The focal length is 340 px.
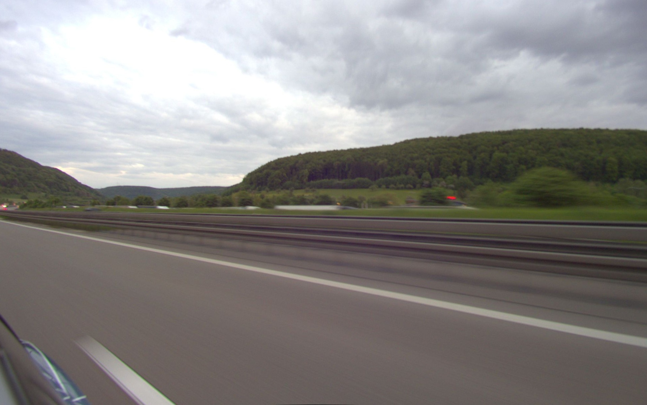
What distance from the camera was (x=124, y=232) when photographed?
17.7 meters

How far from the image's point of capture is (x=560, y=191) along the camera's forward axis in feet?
140

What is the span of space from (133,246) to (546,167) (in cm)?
5079

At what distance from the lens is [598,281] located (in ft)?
20.0

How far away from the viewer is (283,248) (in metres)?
11.2

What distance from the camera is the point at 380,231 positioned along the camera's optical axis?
1000 cm

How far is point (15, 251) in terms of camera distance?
37.5 feet

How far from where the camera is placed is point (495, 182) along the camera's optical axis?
232 feet

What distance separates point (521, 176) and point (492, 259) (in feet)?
175

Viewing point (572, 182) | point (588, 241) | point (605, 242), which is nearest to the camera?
point (605, 242)

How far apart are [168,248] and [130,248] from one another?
1.37m

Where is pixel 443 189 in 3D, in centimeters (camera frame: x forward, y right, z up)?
(7560, 2821, 262)

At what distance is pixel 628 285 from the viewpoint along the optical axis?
579 cm

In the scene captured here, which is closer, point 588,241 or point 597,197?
point 588,241

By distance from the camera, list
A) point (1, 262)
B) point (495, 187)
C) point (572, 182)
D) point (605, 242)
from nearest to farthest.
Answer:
point (605, 242)
point (1, 262)
point (572, 182)
point (495, 187)

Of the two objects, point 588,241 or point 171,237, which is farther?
point 171,237

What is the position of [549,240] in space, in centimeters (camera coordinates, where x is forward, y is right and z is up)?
(717, 493, -81)

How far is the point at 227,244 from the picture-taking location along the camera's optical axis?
12.7 m

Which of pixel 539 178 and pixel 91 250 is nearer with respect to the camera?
pixel 91 250

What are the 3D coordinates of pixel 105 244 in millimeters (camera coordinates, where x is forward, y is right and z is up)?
(13166, -8338, -1640)

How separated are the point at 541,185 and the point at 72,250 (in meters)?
49.6

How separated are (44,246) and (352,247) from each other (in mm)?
12369

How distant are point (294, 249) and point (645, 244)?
8444mm
